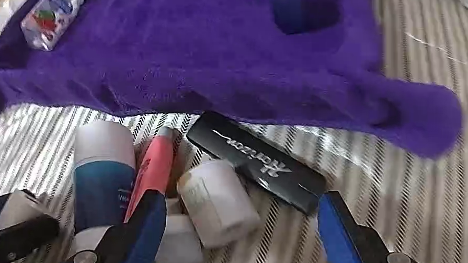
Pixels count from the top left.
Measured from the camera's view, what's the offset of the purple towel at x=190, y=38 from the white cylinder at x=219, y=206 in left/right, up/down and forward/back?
left 1.1 inches / up 3.7 inches / forward 3.7 inches
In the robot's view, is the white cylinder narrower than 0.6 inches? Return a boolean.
false
